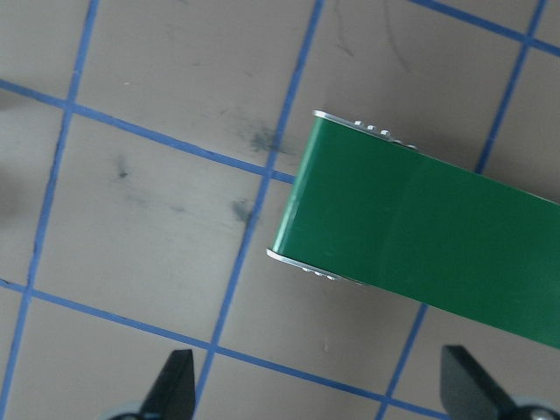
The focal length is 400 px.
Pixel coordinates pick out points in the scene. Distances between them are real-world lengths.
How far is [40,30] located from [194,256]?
12.38 inches

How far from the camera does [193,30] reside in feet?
1.509

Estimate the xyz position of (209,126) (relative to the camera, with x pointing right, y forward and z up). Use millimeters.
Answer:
(-89, 477, 96)

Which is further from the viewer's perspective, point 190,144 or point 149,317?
point 149,317

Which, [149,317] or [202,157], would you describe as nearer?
[202,157]

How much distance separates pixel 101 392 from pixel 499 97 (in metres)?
0.623

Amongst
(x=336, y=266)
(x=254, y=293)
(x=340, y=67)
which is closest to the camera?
(x=336, y=266)

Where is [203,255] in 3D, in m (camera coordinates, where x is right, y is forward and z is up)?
(-0.101, 0.503, -0.059)

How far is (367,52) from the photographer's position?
46.6 cm

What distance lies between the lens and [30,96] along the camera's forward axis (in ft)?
1.539

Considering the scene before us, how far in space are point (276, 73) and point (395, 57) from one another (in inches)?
5.50

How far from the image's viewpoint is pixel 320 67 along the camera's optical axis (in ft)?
1.536

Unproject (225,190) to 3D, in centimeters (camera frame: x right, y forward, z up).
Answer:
(-7.2, 49.0, 2.1)

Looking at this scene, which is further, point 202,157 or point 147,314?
point 147,314

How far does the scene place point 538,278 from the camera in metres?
0.435

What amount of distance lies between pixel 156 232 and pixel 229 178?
11.3 cm

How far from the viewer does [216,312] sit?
0.515m

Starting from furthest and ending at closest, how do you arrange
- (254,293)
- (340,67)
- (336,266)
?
(254,293) → (340,67) → (336,266)

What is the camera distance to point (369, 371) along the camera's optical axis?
1.744 ft

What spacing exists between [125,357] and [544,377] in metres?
0.554

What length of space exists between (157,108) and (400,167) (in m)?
0.283

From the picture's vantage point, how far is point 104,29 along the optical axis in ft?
1.504

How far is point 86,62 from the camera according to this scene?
1.523 ft
